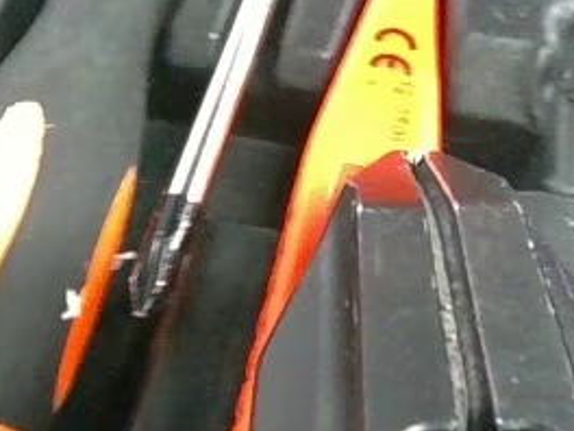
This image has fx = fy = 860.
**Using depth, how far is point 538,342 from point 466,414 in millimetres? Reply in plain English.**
14 mm

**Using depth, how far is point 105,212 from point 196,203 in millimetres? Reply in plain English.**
11 mm

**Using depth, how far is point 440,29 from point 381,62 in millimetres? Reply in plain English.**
12 mm

